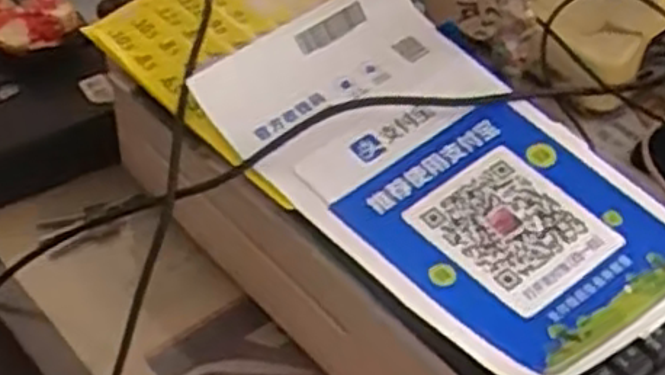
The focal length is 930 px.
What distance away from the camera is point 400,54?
0.54 metres

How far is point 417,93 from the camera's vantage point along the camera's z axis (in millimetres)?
523

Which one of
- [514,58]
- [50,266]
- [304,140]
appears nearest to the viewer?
[304,140]

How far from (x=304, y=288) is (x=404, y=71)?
0.14 meters

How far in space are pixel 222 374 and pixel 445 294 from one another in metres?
0.18

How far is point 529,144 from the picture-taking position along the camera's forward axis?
0.51 metres

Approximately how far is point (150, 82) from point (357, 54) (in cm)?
12.5

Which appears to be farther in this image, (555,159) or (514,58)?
(514,58)

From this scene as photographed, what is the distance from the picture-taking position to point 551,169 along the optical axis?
0.49 metres

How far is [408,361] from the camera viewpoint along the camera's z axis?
476 mm

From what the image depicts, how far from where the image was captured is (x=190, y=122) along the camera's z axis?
535mm

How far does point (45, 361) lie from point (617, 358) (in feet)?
1.22

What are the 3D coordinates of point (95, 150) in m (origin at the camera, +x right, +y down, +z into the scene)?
(-0.164, -0.026, 0.649)

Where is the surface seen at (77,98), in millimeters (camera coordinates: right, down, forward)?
(-180, -63, 660)

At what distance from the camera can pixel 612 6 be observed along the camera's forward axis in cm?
54.5

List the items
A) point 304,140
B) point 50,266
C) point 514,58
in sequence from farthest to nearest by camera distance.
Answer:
point 50,266 > point 514,58 > point 304,140

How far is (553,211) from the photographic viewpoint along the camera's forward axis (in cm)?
47.3

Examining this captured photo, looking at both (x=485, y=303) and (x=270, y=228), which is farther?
(x=270, y=228)

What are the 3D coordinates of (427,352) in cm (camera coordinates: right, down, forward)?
(4.7, 8.1, 45.9)

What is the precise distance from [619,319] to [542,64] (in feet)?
0.61

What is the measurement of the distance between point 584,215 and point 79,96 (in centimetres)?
36.8

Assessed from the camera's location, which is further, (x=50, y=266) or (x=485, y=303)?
(x=50, y=266)

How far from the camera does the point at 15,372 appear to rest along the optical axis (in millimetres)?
635
